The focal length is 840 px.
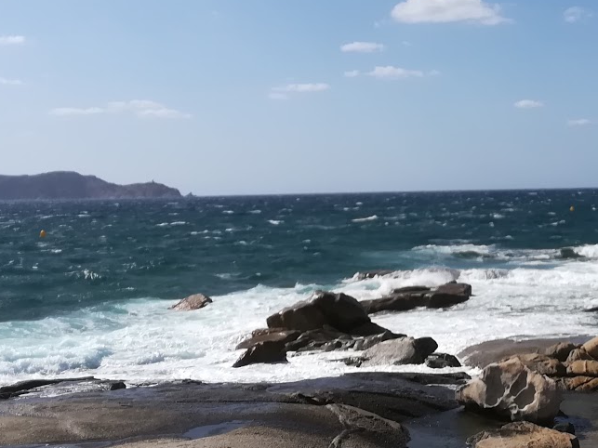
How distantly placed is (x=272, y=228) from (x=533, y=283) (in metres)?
40.9

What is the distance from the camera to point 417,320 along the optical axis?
27.7 metres

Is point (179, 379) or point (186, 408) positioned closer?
point (186, 408)

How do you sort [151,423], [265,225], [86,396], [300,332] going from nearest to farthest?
[151,423] < [86,396] < [300,332] < [265,225]

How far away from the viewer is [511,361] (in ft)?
55.2

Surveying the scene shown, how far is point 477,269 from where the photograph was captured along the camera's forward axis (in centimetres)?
4111

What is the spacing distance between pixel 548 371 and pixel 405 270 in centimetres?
2112

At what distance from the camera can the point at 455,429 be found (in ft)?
50.5

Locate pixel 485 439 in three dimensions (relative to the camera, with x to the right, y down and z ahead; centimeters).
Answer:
(309, 349, 1381)

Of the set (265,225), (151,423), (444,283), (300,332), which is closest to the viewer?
(151,423)

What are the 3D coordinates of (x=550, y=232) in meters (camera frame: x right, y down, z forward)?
(19.82, 0.81, 64.38)

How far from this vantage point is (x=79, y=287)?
1499 inches

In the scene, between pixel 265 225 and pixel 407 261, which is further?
pixel 265 225

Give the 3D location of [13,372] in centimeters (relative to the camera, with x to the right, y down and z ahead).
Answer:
(-679, 353, 2252)

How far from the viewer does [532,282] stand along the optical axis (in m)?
35.4

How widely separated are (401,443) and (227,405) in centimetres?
350

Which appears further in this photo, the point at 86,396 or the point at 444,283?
the point at 444,283

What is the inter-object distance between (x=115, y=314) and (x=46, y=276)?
11.9m

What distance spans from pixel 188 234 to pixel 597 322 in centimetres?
4675

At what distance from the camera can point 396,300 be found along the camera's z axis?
29907 mm

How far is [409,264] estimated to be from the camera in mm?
44582

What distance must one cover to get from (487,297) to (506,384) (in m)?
16.2

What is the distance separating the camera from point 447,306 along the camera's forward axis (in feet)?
98.9
